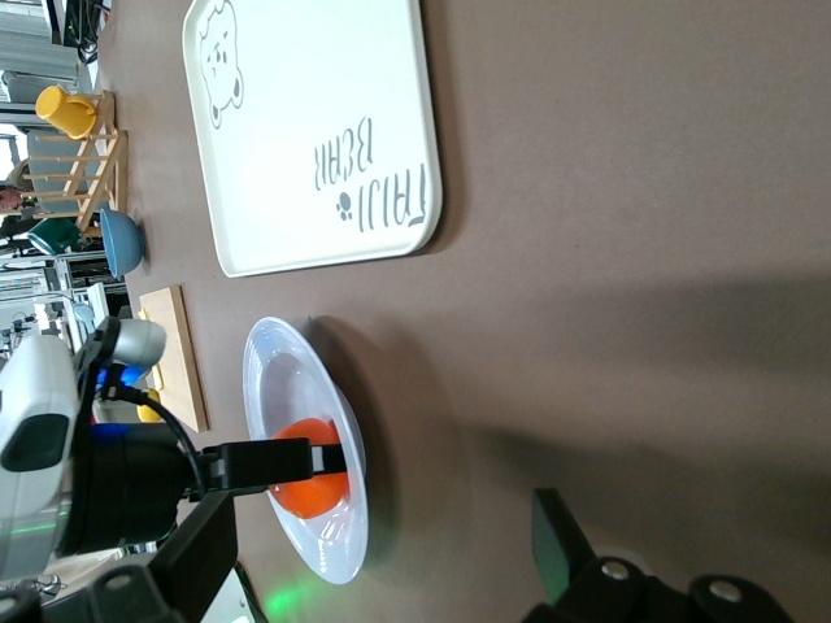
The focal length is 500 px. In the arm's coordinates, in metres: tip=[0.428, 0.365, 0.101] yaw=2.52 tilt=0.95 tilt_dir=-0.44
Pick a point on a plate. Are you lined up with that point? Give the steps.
Plate: at (290, 388)
Spot straight below the gripper: (576, 412)
Offset right in the image: about -0.282 m
Offset up in the image: about -0.080 m (measured in the arm's xy plane; from this camera angle, the point appears above the landing spot)
Image right, in the arm's axes = (cos(yaw), sin(yaw)) = (cos(2.52), sin(2.52)) = (-0.813, 0.582)
Image up, in the arm's axes = (-sin(yaw), cos(yaw)) = (-0.582, -0.813)
Move = offset right * image right + offset up * image up = -0.282 * (-0.813, 0.582) + (-0.080) * (-0.582, -0.813) = (0.276, -0.099) m
New position = tip + move = (0.428, 0.365) + (0.276, -0.099) = (0.704, 0.266) m
Distance to move = sqrt(0.276^2 + (-0.099)^2) = 0.293 m
Lined up (within 0.02 m)? 0.293 >= 0.02, so no
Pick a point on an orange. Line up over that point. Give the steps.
Orange: at (307, 499)
Spot straight below the gripper: (576, 412)
Offset right in the image: about -0.191 m
Offset up in the image: about -0.130 m
Image right, in the arm's axes = (cos(yaw), sin(yaw)) = (cos(2.52), sin(2.52)) = (-0.813, 0.582)
Image up, in the arm's axes = (-sin(yaw), cos(yaw)) = (-0.582, -0.813)
Move = offset right * image right + offset up * image up = -0.191 * (-0.813, 0.582) + (-0.130) * (-0.582, -0.813) = (0.231, -0.005) m
New position = tip + move = (0.428, 0.365) + (0.231, -0.005) = (0.659, 0.360) m
Distance to move = sqrt(0.231^2 + (-0.005)^2) = 0.231 m
Lined up already (within 0.02 m)? 0.231 >= 0.02, so no
